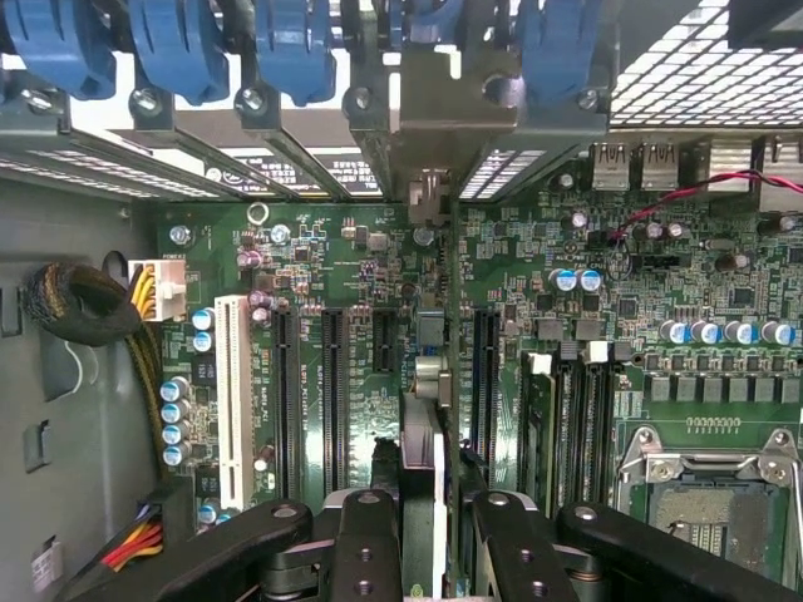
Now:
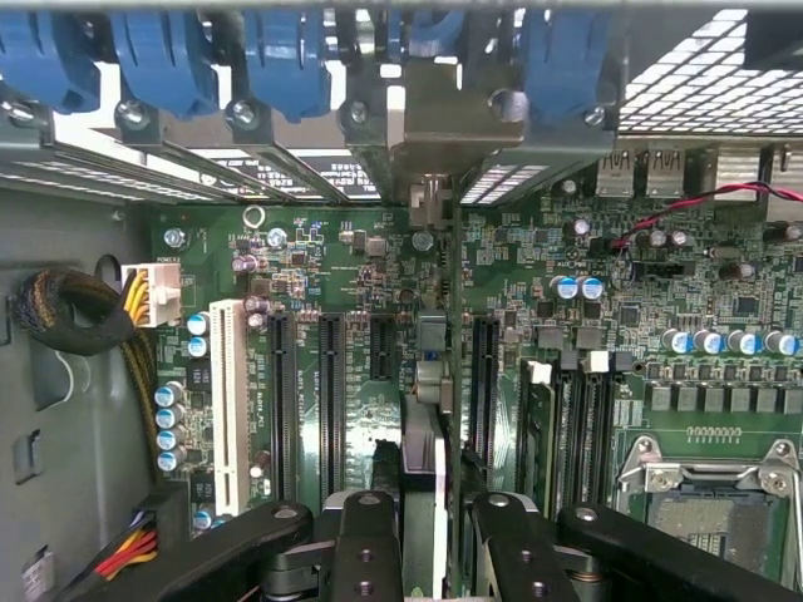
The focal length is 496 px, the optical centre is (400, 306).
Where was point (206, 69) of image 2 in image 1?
[218, 56]
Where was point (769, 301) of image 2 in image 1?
[765, 292]
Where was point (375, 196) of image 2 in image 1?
[377, 192]
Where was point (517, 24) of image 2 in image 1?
[513, 12]
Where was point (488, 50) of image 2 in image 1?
[486, 38]
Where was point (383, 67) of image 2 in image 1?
[385, 55]
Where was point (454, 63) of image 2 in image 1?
[453, 51]
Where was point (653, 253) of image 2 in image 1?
[649, 246]
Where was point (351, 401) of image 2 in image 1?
[355, 395]
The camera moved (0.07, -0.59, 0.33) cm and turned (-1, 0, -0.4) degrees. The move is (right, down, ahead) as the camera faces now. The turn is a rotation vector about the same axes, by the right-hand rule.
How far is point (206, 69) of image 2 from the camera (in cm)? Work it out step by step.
Match in image 1: (218, 56)
Lens distortion: small
With the camera's turn undone = (218, 56) rotated by (1, 0, 0.4) degrees = (218, 44)
Disparity in y = 44 − 69 = -25 px
Pixels from centre = 44 − 306 = -262 px
Depth = (focal length × move down − pixels from centre × move ahead) / disparity = (496 × (-0.59) − (-262) × 0.33) / (-25) = (-292.64 − (-86.46)) / (-25) = -206.18 / (-25) = 8.2 cm
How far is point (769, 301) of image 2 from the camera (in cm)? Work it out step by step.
Match in image 1: (765, 292)
Lens distortion: small
With the camera's turn undone = (765, 292) rotated by (1, 0, 0.4) degrees = (765, 286)
Disparity in y = 286 − 301 = -15 px
Pixels from centre = 286 − 306 = -20 px
Depth = (focal length × move down − pixels from centre × move ahead) / disparity = (496 × (-0.59) − (-20) × 0.33) / (-15) = (-292.64 − (-6.6)) / (-15) = -286.04 / (-15) = 19.1 cm
